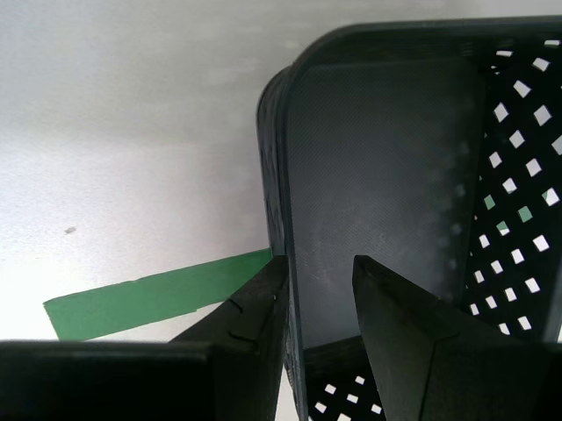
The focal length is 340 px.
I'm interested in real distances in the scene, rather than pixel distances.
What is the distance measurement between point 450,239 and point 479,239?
1.7 cm

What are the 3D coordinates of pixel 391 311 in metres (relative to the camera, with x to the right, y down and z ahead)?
(0.023, 0.022, 0.074)

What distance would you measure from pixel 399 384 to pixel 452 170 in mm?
166

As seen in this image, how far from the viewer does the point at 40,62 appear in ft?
0.400

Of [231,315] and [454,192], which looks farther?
[454,192]

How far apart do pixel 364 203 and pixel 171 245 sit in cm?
10.6

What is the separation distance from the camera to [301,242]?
0.188m

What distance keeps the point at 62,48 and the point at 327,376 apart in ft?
0.722

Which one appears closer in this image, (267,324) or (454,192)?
(267,324)

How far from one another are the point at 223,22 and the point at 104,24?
0.044m

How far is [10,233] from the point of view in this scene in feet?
0.443

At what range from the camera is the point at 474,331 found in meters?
0.060

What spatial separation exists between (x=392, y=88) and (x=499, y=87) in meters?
0.063

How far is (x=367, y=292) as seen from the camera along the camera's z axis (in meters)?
0.088

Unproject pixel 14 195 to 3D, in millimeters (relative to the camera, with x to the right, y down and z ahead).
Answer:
(-104, -6, 131)

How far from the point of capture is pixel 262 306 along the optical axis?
6.9cm

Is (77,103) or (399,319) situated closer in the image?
(399,319)

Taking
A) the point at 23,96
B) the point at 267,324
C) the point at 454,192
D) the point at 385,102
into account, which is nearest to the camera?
the point at 267,324

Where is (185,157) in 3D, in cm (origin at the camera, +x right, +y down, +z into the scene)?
(-4.1, -2.3, 14.6)

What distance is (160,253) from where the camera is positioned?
0.509 feet

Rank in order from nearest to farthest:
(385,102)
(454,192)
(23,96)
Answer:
(23,96) < (385,102) < (454,192)

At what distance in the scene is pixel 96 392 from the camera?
0.034m

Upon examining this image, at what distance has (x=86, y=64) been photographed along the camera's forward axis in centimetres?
12.6
